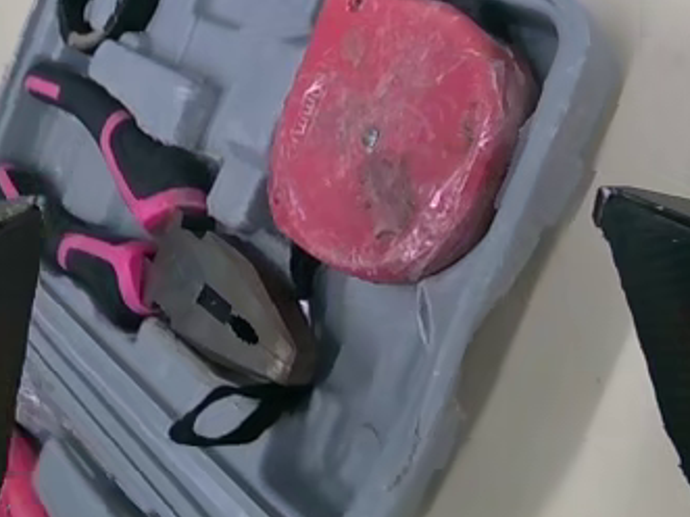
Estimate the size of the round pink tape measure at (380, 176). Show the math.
Physical span ≈ 5.8 cm
Edges: (346, 271), (445, 3)
Span in pixels = sqrt((445 - 346)^2 + (271 - 3)^2) = 286 px
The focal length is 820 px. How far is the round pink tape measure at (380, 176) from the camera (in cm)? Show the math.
Depth = focal length * physical span / span in pixels = 820 * 5.8 / 286 = 16.6 cm
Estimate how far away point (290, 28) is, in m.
0.21
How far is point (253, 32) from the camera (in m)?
0.22
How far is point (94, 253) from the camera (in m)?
0.23
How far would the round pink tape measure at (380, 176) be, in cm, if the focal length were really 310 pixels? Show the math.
Depth = focal length * physical span / span in pixels = 310 * 5.8 / 286 = 6.3 cm
